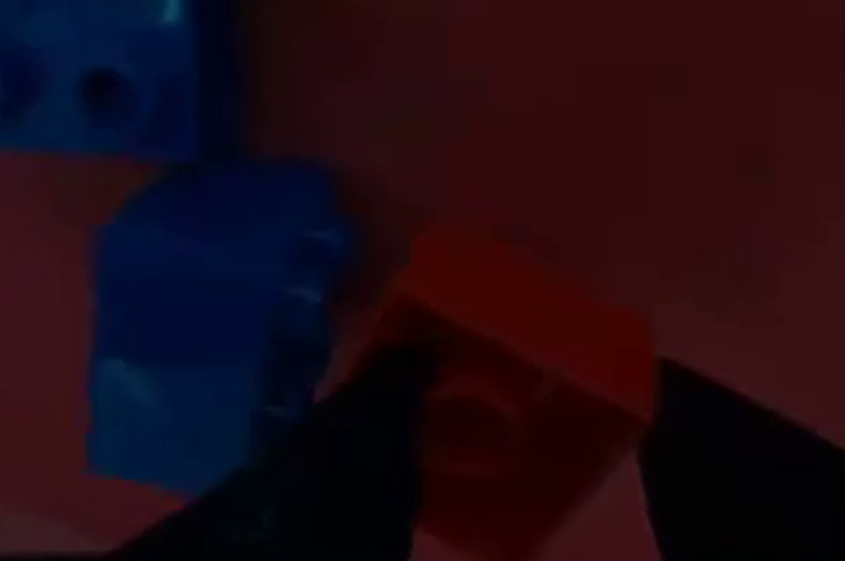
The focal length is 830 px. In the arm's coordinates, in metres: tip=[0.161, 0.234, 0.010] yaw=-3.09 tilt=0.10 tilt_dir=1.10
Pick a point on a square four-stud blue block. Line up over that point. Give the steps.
Square four-stud blue block: pixel (59, 3)
Where the gripper would land: (536, 378)
Gap right in the picture ≈ -0.053 m
Gap up in the picture ≈ 0.048 m
Picture right, in the arm's axes = (cos(yaw), sin(yaw)) = (cos(-3.09), sin(-3.09)) = (-0.999, -0.052)
Picture up, in the arm's axes = (-sin(yaw), cos(yaw)) = (0.052, -0.999)
Move = gap right * picture right + gap up * picture up = -0.053 * (-0.999, -0.052) + 0.048 * (0.052, -0.999) = (0.055, -0.045) m
Target = tip + move = (0.161, 0.234) + (0.055, -0.045) = (0.216, 0.189) m
Length of the move = sqrt(0.055^2 + (-0.045)^2) = 0.071 m
Lined up to begin with (within 0.02 m)? 0.071 >= 0.02, so no
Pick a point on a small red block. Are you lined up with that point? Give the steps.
Small red block: pixel (499, 411)
Where the gripper would land: (536, 378)
Gap right in the picture ≈ -0.005 m
Gap up in the picture ≈ 0.002 m
Picture right, in the arm's axes = (cos(yaw), sin(yaw)) = (cos(-3.09), sin(-3.09)) = (-0.999, -0.052)
Picture up, in the arm's axes = (-sin(yaw), cos(yaw)) = (0.052, -0.999)
Move = gap right * picture right + gap up * picture up = -0.005 * (-0.999, -0.052) + 0.002 * (0.052, -0.999) = (0.005, -0.002) m
Target = tip + move = (0.161, 0.234) + (0.005, -0.002) = (0.166, 0.232) m
Length of the move = sqrt(0.005^2 + (-0.002)^2) = 0.005 m
Lined up (within 0.02 m)? 0.005 < 0.02, so yes
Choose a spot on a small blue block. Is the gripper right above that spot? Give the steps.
Small blue block: pixel (208, 350)
Where the gripper would land: (536, 378)
Gap right in the picture ≈ -0.038 m
Gap up in the picture ≈ 0.011 m
Picture right, in the arm's axes = (cos(yaw), sin(yaw)) = (cos(-3.09), sin(-3.09)) = (-0.999, -0.052)
Picture up, in the arm's axes = (-sin(yaw), cos(yaw)) = (0.052, -0.999)
Move = gap right * picture right + gap up * picture up = -0.038 * (-0.999, -0.052) + 0.011 * (0.052, -0.999) = (0.039, -0.009) m
Target = tip + move = (0.161, 0.234) + (0.039, -0.009) = (0.200, 0.225) m
Length of the move = sqrt(0.039^2 + (-0.009)^2) = 0.040 m
Lined up (within 0.02 m)? 0.040 >= 0.02, so no
